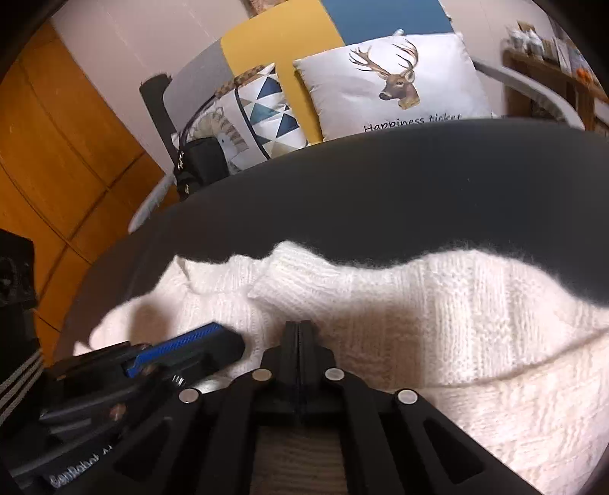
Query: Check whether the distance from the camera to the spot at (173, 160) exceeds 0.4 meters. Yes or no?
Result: yes
